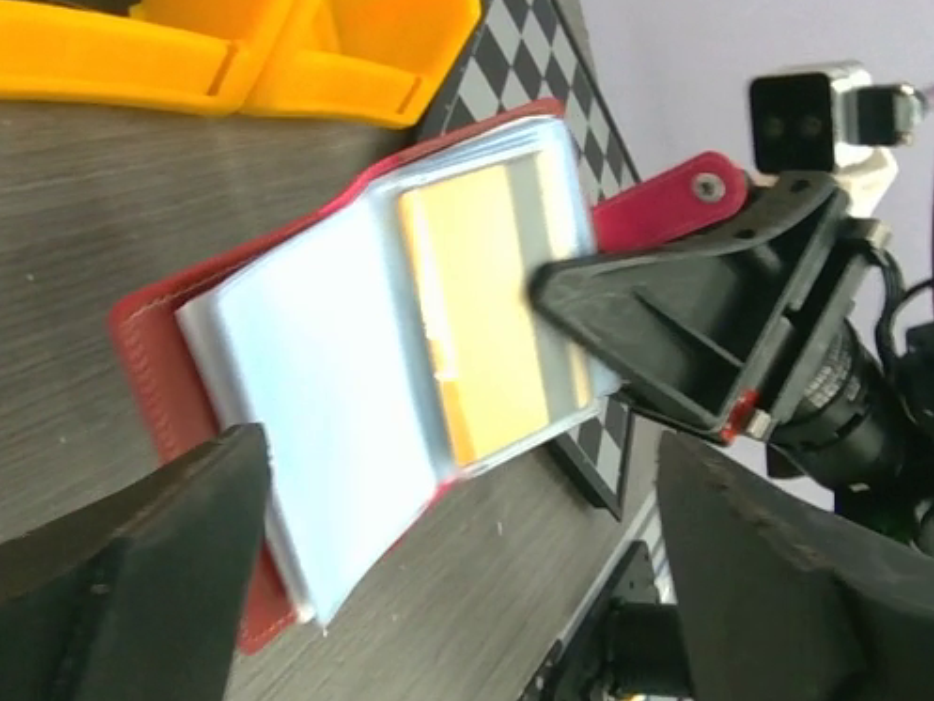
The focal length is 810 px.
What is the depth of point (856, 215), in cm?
30.2
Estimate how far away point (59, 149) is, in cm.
27.2
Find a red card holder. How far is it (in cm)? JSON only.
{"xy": [155, 358], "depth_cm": 17.4}
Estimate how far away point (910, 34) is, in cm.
64.3
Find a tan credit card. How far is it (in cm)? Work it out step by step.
Location: (487, 222)
Edges: (480, 169), (538, 432)
Span in pixels = √((538 − 480)² + (432 − 169)²) = 269 px
Actual span ≈ 8.4 cm
Depth = focal length × actual span ÷ span in pixels = 810 × 8.4 ÷ 269 = 25.3 cm
